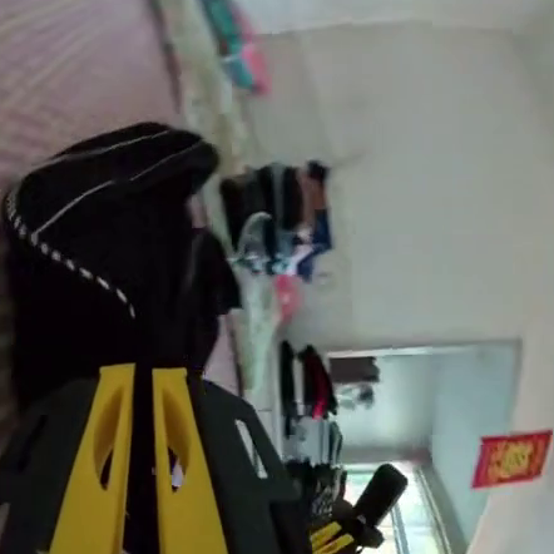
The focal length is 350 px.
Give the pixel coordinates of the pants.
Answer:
[102, 242]

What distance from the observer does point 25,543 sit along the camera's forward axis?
1.65 inches

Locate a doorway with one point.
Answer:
(415, 430)

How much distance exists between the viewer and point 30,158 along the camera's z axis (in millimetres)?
226

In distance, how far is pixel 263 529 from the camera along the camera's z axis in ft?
0.205

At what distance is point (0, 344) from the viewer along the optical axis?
0.550ft

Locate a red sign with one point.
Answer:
(513,458)

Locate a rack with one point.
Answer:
(283, 217)
